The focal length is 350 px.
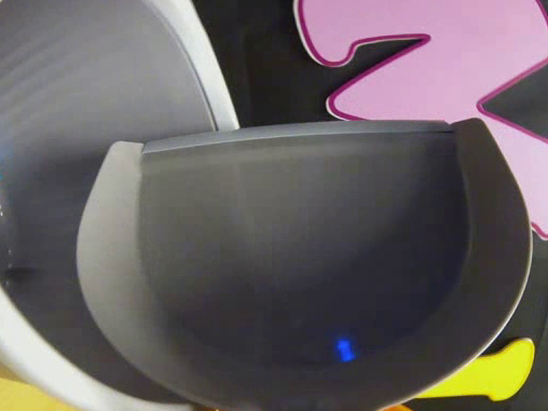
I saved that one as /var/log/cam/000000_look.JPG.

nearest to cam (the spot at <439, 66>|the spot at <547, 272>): the spot at <439, 66>
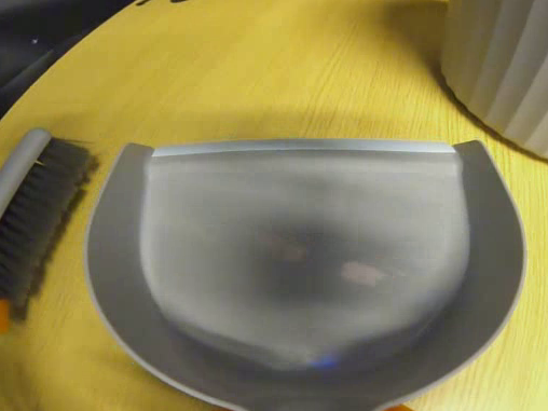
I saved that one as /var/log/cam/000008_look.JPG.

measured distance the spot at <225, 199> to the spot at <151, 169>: 5.2 centimeters
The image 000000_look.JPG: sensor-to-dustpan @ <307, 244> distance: 16.3 centimeters
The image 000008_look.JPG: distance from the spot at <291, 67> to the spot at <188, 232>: 20.0 centimeters
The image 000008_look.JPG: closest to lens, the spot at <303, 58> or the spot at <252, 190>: the spot at <252, 190>
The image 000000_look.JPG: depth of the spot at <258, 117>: 35.2 centimeters
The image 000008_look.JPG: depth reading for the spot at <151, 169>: 19.4 centimeters
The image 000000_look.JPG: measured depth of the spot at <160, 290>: 16.6 centimeters
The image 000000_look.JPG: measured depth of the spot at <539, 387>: 40.6 centimeters
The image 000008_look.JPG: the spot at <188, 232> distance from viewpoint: 17.9 centimeters
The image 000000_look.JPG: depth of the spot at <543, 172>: 31.0 centimeters
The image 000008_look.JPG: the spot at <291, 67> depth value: 28.9 centimeters
